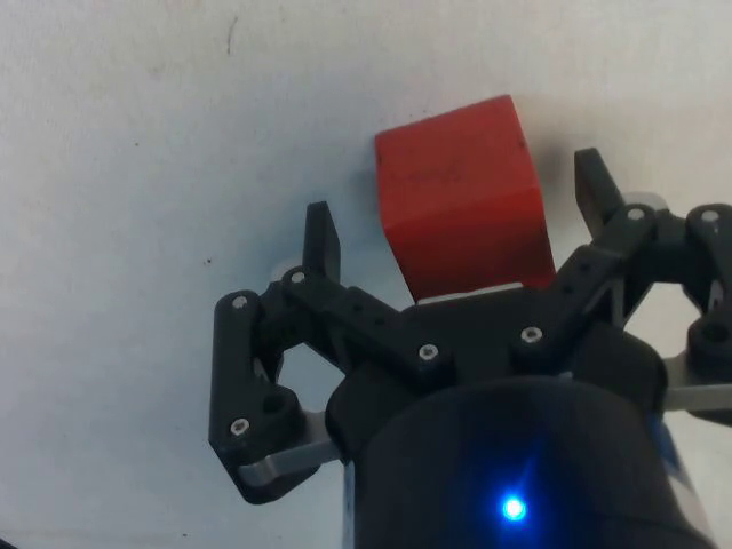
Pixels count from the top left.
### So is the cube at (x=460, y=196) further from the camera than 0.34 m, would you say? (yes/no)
no

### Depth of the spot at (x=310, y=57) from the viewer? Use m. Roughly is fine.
Somewhere near 0.23 m.

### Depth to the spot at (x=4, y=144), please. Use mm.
248 mm.

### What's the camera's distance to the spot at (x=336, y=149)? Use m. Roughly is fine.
Around 0.25 m.

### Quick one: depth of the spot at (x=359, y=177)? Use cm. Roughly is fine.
About 26 cm.

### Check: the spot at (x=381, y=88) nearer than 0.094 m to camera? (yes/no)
no

